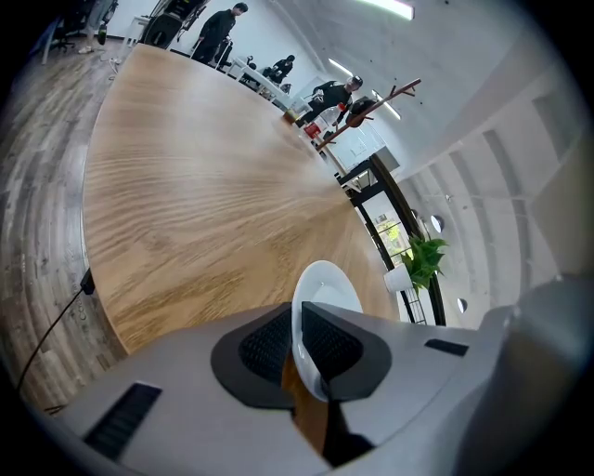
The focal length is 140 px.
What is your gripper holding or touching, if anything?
Your gripper is holding a white plate or shallow dish between its black fingers.
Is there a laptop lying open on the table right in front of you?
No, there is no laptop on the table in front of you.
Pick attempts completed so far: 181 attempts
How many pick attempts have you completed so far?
181 attempts
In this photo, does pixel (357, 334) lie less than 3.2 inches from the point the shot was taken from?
Yes
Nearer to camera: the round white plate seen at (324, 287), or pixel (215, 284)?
Pixel (215, 284)
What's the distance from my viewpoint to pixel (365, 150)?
Roughly 153.3 inches
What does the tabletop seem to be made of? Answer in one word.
Wood
